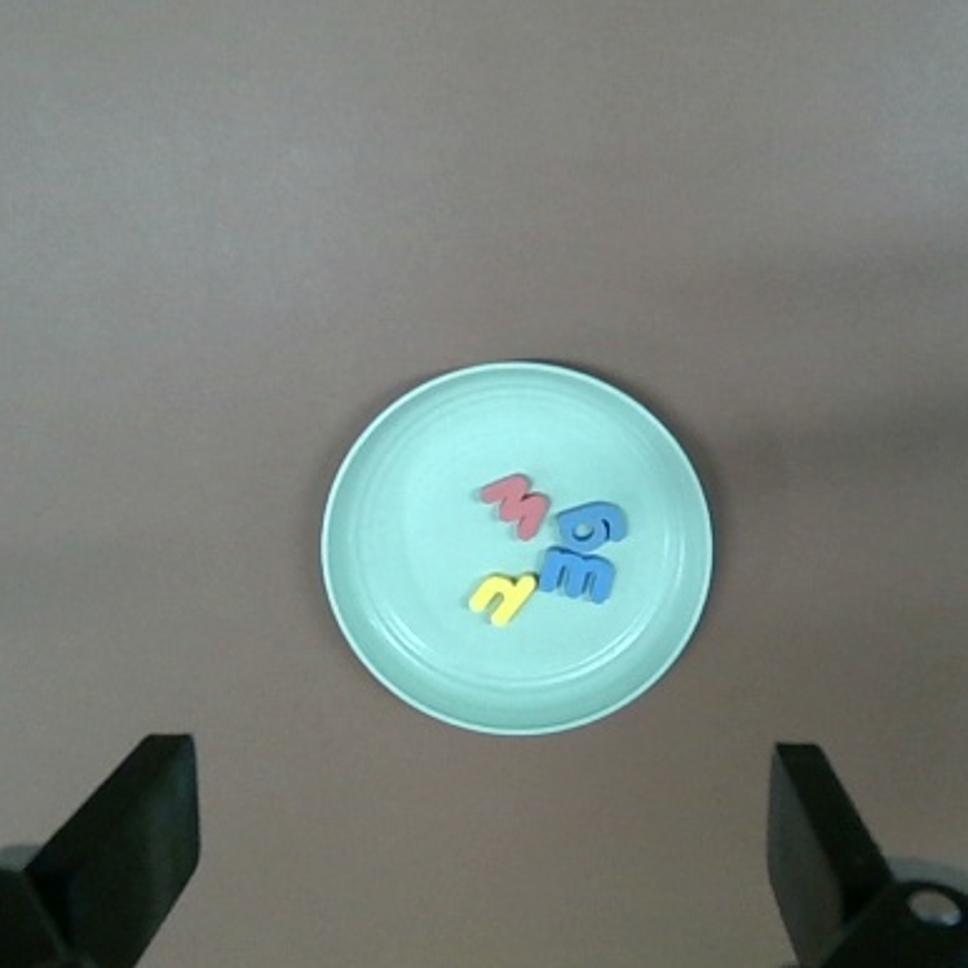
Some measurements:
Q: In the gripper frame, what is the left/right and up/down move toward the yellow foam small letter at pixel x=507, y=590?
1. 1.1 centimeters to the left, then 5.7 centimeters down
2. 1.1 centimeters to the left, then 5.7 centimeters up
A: 1
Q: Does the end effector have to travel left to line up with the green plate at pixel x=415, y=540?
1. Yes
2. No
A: 1
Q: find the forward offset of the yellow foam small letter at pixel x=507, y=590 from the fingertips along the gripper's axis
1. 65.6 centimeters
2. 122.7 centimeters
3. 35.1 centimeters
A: 3
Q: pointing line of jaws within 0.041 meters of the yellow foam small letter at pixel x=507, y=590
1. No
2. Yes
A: 1
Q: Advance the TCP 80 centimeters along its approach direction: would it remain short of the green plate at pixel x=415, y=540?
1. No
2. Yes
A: 1
